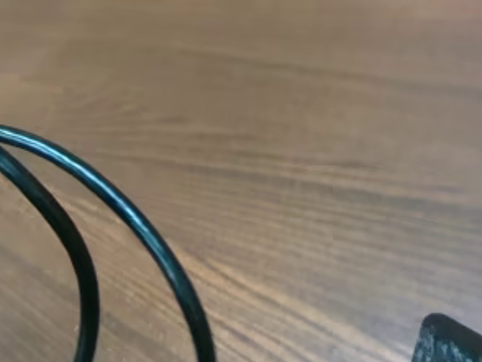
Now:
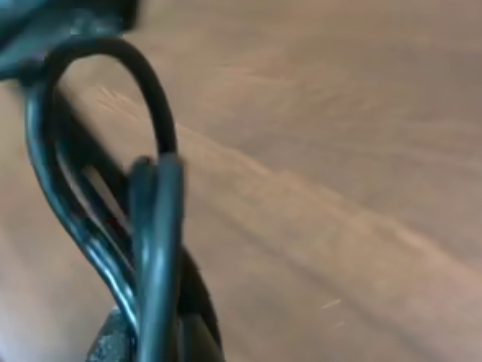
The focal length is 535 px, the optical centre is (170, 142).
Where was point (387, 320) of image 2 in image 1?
[139, 328]
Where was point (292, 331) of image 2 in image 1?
[50, 355]
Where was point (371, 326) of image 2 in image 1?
[124, 337]
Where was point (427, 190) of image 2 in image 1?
[176, 191]
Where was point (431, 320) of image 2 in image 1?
[177, 321]
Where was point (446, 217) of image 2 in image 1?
[192, 215]
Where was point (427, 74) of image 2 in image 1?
[179, 75]
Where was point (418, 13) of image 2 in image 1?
[174, 15]
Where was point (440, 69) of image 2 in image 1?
[190, 70]
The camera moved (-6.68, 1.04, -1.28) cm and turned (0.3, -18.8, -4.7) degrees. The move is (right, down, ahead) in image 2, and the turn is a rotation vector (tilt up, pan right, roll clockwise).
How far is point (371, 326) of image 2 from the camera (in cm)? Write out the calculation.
Same point in image 1: (124, 337)
Lens distortion: small
Corrected for the turn = (124, 337) rotated by (-0.3, 18.8, 4.7) degrees = (285, 347)
Shift in x = 285 - 371 = -86 px
Pixels from centre = 285 - 170 = 115 px
Depth = (focal length * move right - pixels from centre * move ahead) / shift = (535 * (-6.68) - 115 * (-1.28)) / (-86) = (-3573.8 - (-147.2)) / (-86) = -3426.6 / (-86) = 39.8 cm
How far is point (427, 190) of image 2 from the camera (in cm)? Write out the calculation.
Same point in image 1: (176, 191)
Lens distortion: small
Corrected for the turn = (176, 191) rotated by (-0.3, 18.8, 4.7) degrees = (354, 205)
Shift in x = 354 - 427 = -73 px
Pixels from centre = 354 - 170 = 184 px
Depth = (focal length * move right - pixels from centre * move ahead) / shift = (535 * (-6.68) - 184 * (-1.28)) / (-73) = (-3573.8 - (-235.52)) / (-73) = -3338.28 / (-73) = 45.7 cm
